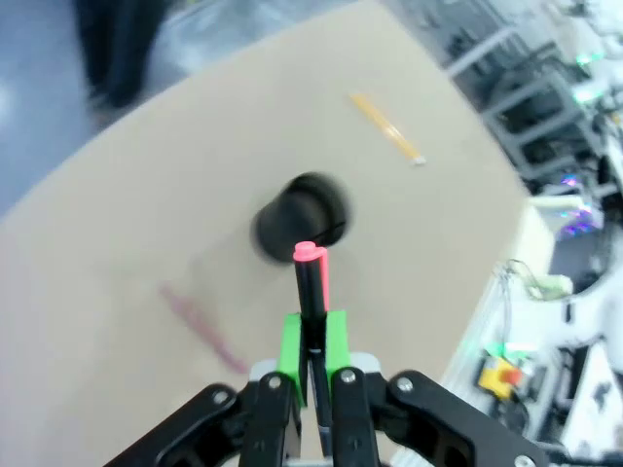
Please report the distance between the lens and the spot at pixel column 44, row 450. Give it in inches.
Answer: 10.4 in
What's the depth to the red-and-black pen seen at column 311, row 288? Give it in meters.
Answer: 0.135 m
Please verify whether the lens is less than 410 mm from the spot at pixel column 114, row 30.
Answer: no
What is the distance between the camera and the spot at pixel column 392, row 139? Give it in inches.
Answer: 22.7 in
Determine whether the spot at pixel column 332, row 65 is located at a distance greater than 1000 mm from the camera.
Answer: no
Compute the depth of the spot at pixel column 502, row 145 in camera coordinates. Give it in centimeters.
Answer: 214.9 cm
